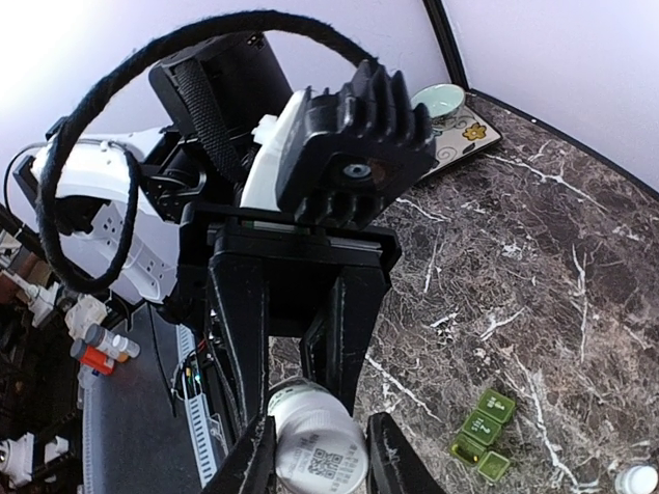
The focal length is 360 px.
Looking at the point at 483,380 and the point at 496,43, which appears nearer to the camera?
the point at 483,380

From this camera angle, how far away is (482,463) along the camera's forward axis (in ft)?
1.011

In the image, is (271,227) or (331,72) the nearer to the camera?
(271,227)

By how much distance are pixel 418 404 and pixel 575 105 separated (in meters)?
0.551

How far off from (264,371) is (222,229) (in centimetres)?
5.8

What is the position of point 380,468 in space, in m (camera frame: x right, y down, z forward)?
(0.012, 0.049, 0.068)

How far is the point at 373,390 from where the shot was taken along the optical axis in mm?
444

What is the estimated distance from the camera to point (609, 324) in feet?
1.117

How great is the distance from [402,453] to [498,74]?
0.778 m

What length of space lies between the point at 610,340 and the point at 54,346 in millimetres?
3725

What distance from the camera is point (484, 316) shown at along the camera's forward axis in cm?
43.4

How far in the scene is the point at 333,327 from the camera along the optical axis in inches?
5.29

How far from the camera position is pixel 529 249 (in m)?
0.455

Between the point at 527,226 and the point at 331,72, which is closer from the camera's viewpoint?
the point at 527,226

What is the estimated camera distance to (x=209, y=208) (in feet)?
0.468

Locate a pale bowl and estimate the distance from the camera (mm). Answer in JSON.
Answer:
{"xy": [439, 99], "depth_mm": 661}

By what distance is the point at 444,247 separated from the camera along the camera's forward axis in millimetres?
528

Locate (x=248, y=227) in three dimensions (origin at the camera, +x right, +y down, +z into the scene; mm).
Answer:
(-33, -8, 142)
